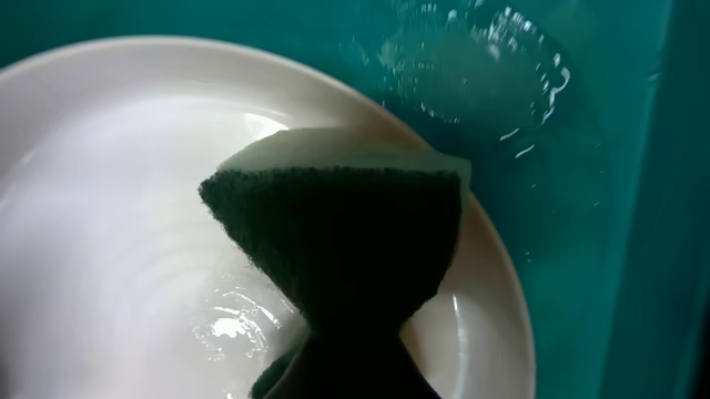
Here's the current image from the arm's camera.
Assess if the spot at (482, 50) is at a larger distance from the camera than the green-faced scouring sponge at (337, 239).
Yes
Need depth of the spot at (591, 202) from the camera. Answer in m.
0.102
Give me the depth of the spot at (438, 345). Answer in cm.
10.8
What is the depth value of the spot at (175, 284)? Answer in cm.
12.0
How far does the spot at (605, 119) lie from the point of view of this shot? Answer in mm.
98
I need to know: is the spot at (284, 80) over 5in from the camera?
No
